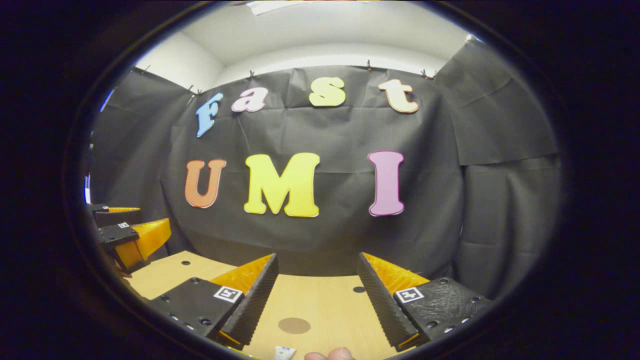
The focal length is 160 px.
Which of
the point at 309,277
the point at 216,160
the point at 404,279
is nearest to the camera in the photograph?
the point at 404,279

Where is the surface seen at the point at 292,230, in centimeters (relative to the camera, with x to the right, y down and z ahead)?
(-12.8, 22.6, 67.3)

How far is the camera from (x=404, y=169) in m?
0.651

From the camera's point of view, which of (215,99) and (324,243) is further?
(215,99)

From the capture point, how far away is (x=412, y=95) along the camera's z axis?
676 mm

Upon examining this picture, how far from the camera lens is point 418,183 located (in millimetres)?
658

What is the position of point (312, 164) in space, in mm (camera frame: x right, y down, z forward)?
(-40, -101, 701)

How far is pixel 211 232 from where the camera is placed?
0.666 meters

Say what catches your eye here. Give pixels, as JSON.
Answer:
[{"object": "coaster", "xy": [294, 325]}]

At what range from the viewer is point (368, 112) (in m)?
0.722

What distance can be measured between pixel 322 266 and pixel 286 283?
0.629 feet

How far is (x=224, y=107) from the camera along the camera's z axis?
79.3cm

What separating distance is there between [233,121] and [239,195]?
0.504 meters

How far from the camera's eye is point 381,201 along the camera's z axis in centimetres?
64.5

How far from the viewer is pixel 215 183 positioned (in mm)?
722

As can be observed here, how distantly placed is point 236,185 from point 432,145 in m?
1.019

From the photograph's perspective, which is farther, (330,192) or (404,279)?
(330,192)

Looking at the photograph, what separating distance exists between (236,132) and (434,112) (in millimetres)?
1120
